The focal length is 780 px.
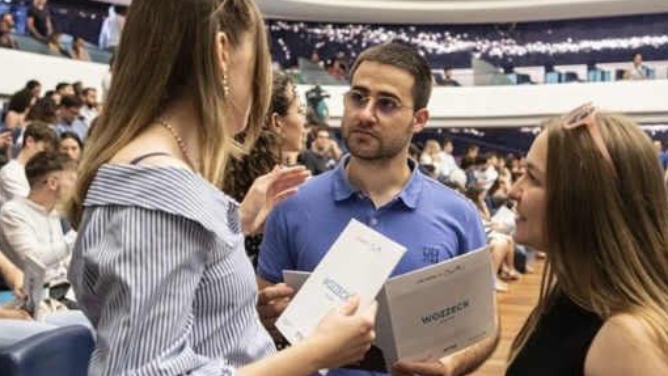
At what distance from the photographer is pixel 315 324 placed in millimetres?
1247

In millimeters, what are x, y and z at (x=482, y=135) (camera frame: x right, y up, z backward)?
(3416, 1203, -17816)

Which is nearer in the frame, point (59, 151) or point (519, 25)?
point (59, 151)

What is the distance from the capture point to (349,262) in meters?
1.27

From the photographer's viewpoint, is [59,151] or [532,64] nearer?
[59,151]

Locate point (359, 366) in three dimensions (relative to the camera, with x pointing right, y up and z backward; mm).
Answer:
(53, -364, -1607)

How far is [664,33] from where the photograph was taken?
16.6 metres

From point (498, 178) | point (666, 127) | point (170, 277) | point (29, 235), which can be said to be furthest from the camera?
point (666, 127)

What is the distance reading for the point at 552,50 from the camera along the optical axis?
58.8ft

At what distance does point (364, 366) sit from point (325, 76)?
14521mm

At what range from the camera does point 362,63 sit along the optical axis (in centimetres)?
195

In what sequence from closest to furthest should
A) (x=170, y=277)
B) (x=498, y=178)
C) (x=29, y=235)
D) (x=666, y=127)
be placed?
(x=170, y=277) < (x=29, y=235) < (x=498, y=178) < (x=666, y=127)

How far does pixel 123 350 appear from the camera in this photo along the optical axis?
91 centimetres

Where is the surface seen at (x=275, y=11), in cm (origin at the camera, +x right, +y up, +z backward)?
(-126, 386, -1717)

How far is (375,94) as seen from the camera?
1893 millimetres

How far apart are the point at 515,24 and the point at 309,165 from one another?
14210mm

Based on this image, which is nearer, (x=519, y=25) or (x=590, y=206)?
(x=590, y=206)

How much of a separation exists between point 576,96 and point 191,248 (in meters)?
15.8

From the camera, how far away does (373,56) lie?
1.94m

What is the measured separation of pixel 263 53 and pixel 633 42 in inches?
686

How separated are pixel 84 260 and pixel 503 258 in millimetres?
8014

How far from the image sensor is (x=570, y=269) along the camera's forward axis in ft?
3.92

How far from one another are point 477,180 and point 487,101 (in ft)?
16.2
